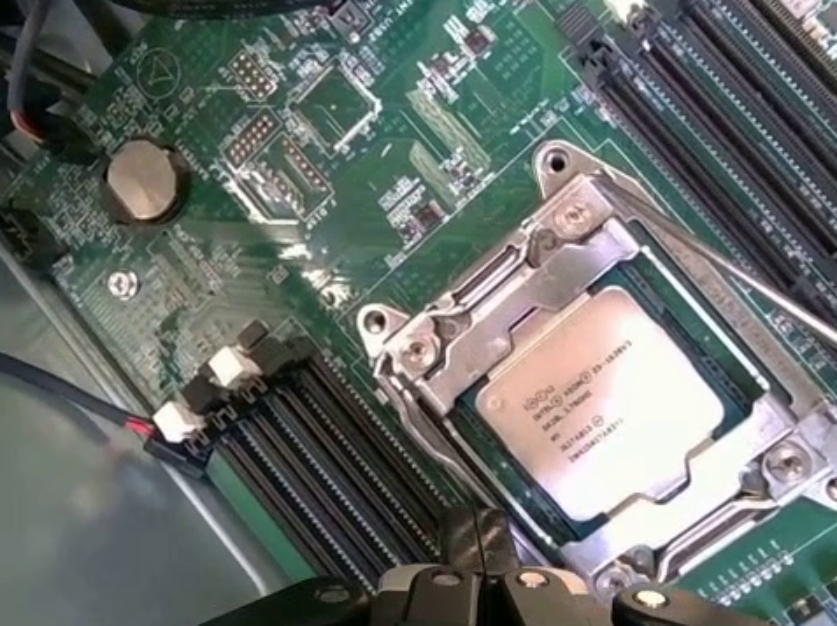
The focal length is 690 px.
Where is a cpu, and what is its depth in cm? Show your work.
Location: (606, 416)
Opposite edges: (538, 335), (667, 483)
Span in pixels = √((667 − 538)² + (483 − 335)²) = 196 px
Real span ≈ 4.3 cm
Depth = focal length × real span ÷ span in pixels = 690 × 4.3 ÷ 196 = 15.1 cm
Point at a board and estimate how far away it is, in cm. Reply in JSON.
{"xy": [439, 146], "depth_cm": 16.1}
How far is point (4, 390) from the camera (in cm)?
15.2
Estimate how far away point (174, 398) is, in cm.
18.4
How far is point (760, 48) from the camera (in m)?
0.141
